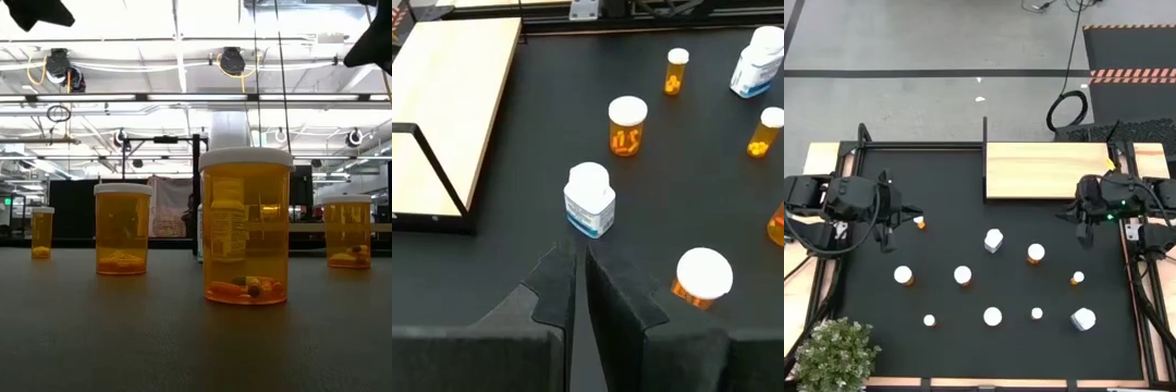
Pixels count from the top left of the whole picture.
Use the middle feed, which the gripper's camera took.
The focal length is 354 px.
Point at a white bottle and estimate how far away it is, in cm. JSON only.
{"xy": [590, 198], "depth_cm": 35.0}
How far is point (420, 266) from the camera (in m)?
0.410
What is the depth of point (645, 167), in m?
0.453
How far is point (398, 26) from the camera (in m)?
2.304
